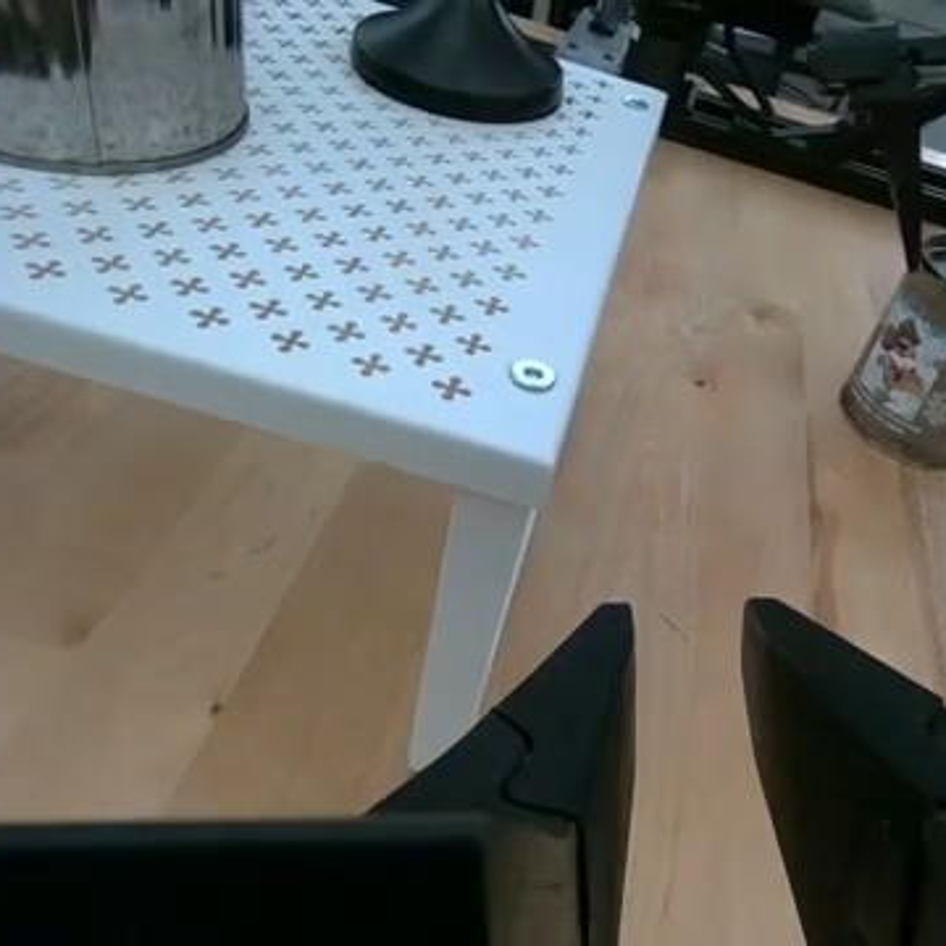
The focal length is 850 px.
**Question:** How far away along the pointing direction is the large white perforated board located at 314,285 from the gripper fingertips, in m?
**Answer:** 0.082 meters

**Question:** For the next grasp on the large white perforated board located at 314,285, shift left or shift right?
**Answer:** left

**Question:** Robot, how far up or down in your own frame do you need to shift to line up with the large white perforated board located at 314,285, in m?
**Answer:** up 0.034 meters

